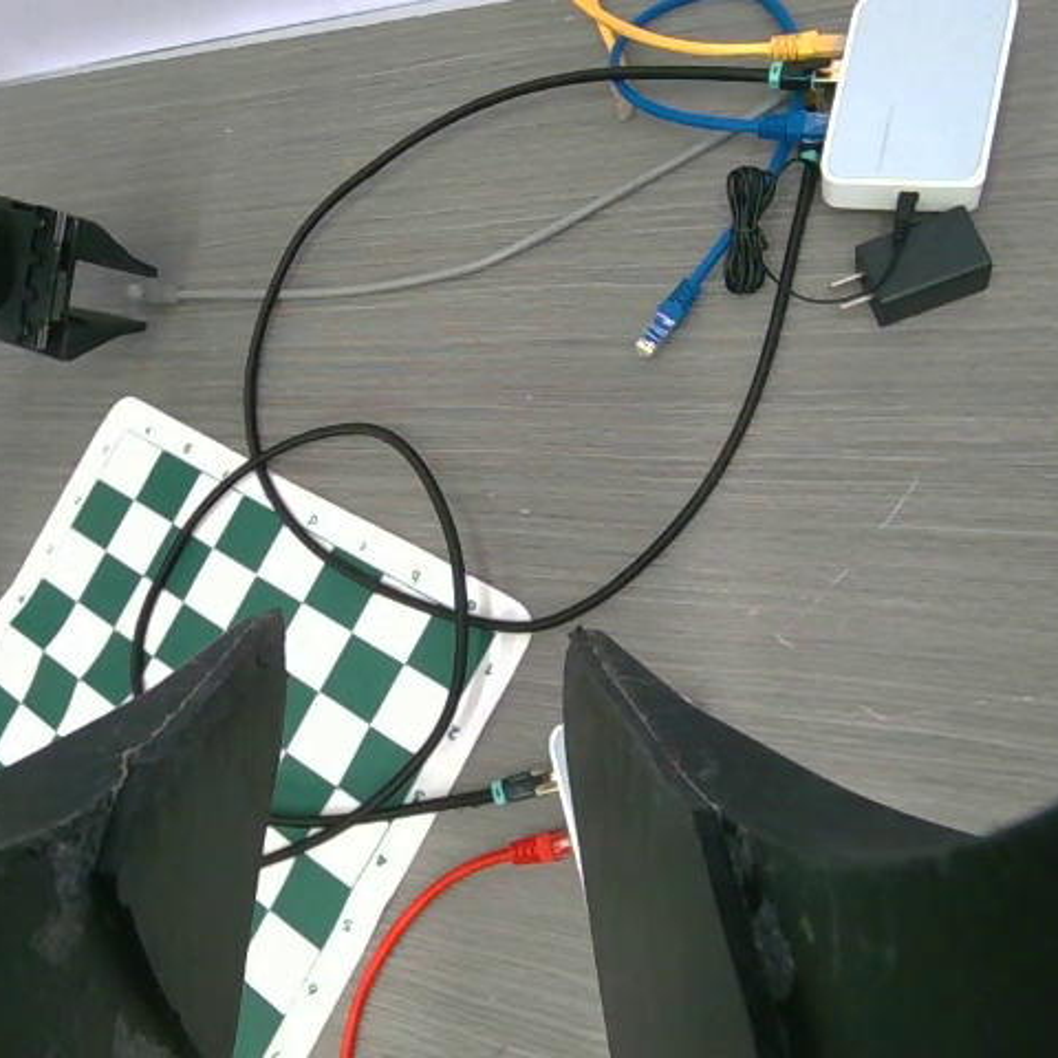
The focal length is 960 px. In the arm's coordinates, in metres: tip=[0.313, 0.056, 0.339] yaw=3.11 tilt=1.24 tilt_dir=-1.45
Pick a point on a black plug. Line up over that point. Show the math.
Black plug: at (924, 265)
Going straight down, the gripper lands at: (703, 780)
Error right in the image: about 0.122 m
Error up in the image: about 0.222 m
Image right, in the arm's axes = (cos(yaw), sin(yaw)) = (cos(3.11), sin(3.11)) = (-1.000, 0.032)
Image up, in the arm's axes = (-sin(yaw), cos(yaw)) = (-0.032, -1.000)
Move = error right * image right + error up * image up = 0.122 * (-1.000, 0.032) + 0.222 * (-0.032, -1.000) = (-0.129, -0.218) m
Goal = tip + move = (0.313, 0.056) + (-0.129, -0.218) = (0.184, -0.162) m
Distance to move = sqrt((-0.129)^2 + (-0.218)^2) = 0.253 m
Lined up before moving (within 0.02 m)? 0.253 >= 0.02, so no
